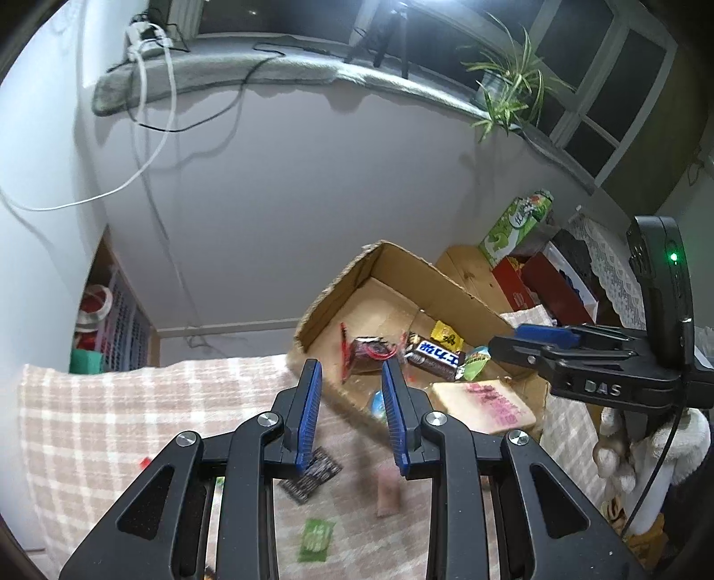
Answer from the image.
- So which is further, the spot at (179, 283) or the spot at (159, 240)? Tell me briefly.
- The spot at (179, 283) is the more distant one.
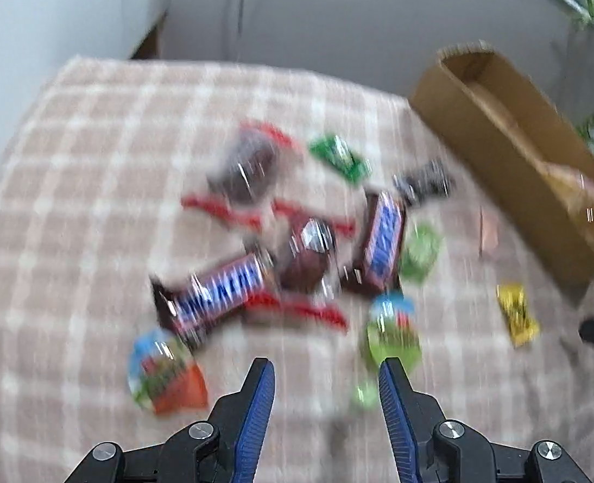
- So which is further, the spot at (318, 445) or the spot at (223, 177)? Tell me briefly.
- The spot at (223, 177) is the more distant one.
